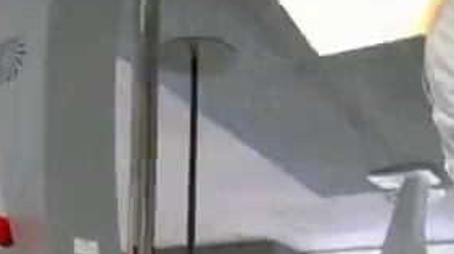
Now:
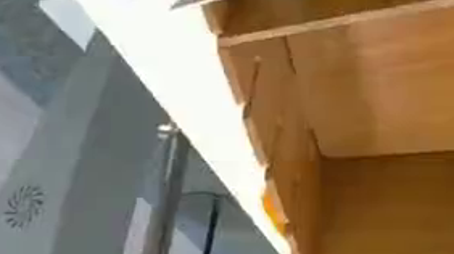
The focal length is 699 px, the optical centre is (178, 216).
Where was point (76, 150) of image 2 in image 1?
out of view
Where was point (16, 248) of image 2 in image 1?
[6, 102]
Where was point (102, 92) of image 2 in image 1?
out of view
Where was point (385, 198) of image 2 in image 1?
out of view
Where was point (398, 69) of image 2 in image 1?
out of view
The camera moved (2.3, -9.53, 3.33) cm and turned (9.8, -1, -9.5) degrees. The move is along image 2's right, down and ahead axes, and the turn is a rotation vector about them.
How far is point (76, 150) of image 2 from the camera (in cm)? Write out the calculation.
Same point in image 1: out of view, so can't triangulate
Depth by eye ≈ 129.3 cm
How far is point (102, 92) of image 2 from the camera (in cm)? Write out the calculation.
Same point in image 1: out of view, so can't triangulate
Depth by eye ≈ 136.7 cm
